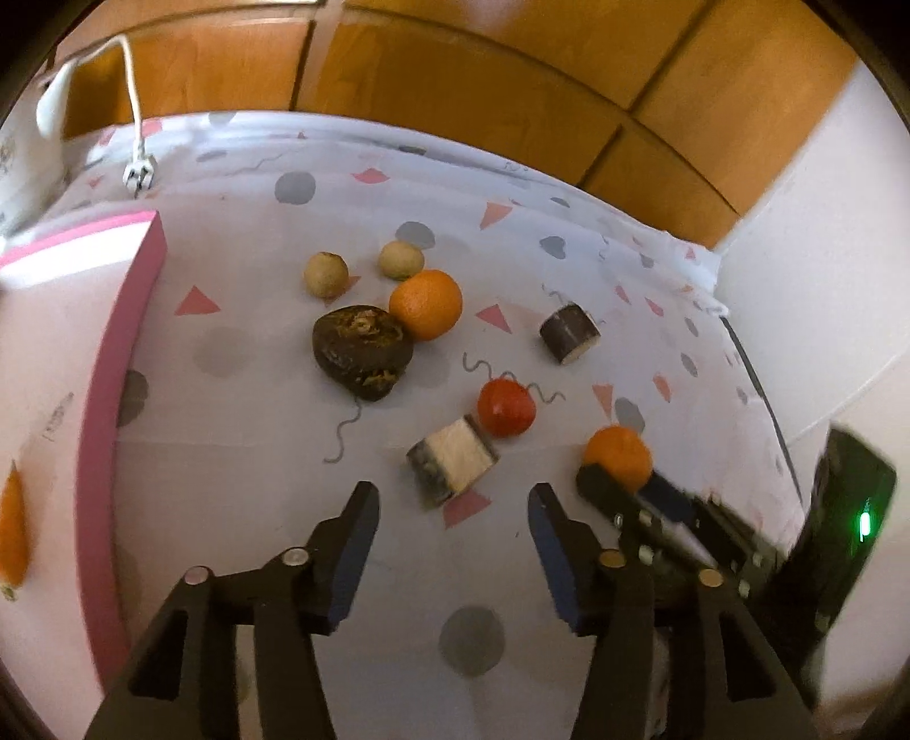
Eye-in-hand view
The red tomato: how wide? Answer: Around 2.8 centimetres
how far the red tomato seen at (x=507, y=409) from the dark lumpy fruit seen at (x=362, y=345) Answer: Around 7.2 centimetres
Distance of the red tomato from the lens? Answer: Around 16.2 centimetres
